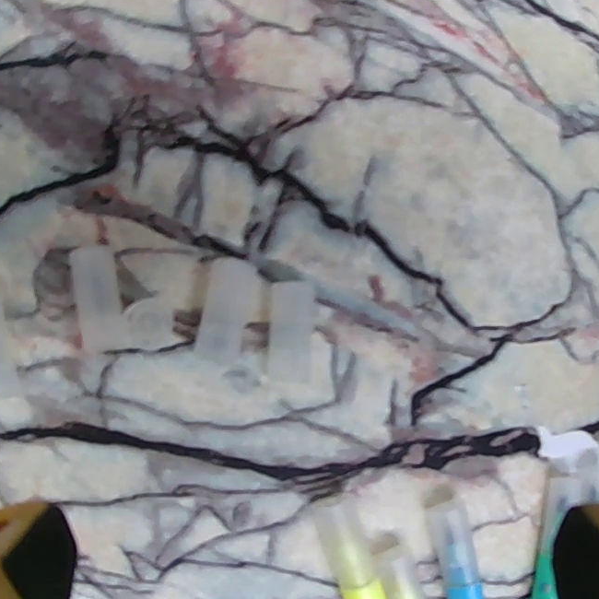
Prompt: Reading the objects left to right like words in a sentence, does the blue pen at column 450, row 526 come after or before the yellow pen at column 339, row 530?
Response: after

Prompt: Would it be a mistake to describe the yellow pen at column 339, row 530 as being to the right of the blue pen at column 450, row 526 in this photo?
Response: yes

